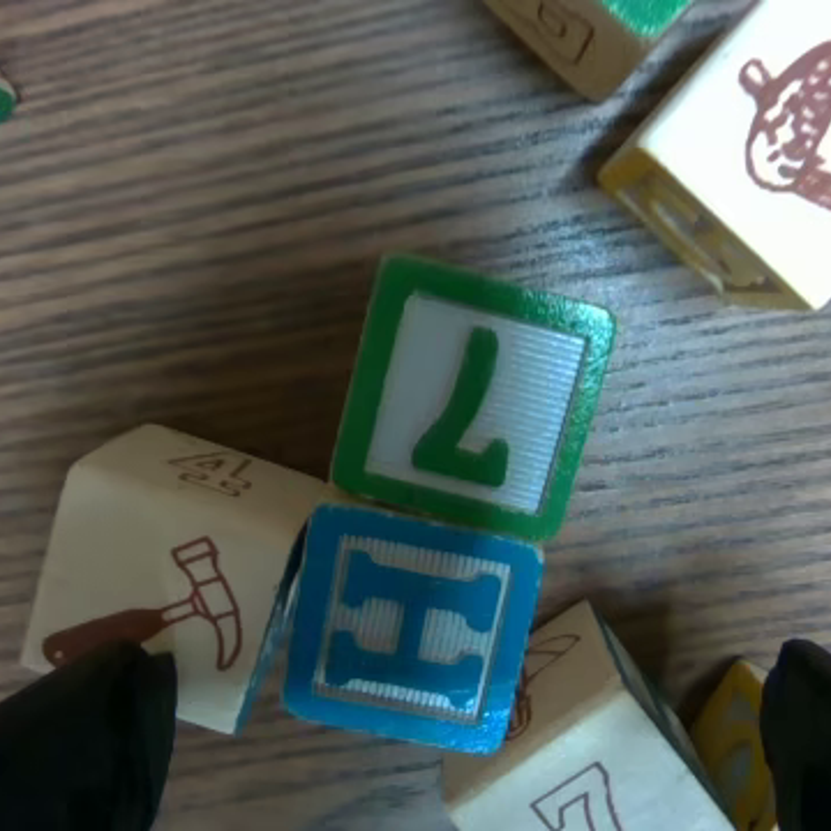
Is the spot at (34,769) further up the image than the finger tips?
No
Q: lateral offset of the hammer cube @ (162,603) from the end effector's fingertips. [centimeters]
Left: 3.5cm
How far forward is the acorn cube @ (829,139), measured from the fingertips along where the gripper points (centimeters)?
2.0cm
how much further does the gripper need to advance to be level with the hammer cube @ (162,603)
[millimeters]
6mm
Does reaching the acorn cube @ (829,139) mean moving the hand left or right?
Right
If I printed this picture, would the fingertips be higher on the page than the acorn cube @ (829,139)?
No
